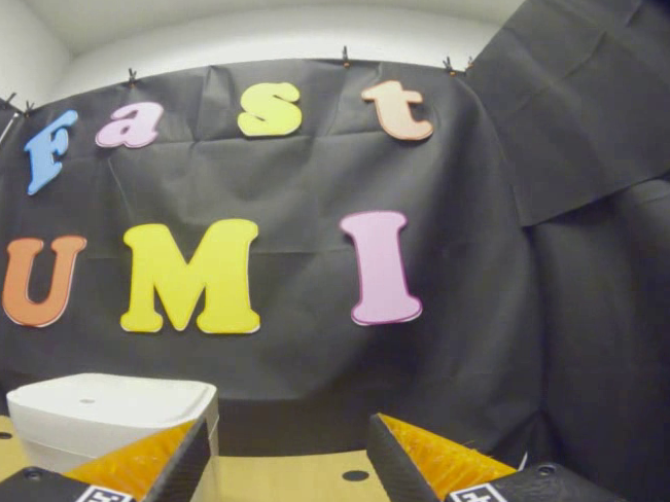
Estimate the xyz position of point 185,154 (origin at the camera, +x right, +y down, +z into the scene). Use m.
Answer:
(-0.415, -0.323, 0.836)

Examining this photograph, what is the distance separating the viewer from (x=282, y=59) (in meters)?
0.96

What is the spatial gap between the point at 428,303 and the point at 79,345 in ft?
2.91

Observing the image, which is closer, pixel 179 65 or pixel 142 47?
pixel 179 65

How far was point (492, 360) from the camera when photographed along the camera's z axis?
71.3cm

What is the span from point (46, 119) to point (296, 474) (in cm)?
158.2

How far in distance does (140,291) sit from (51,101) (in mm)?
1278

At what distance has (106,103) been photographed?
859 mm

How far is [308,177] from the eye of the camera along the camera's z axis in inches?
33.48

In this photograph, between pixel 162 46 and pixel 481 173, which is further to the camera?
pixel 162 46

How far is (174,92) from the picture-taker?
0.90 meters

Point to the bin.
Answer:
[109,410]

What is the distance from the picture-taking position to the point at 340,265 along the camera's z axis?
76.3 centimetres

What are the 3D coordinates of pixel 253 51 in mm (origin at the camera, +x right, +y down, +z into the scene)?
(-277, -894, 1032)

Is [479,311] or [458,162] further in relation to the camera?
[458,162]

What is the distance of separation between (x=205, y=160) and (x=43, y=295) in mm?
638

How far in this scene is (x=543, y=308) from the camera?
0.73 metres

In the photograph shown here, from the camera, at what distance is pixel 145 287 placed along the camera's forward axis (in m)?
0.70
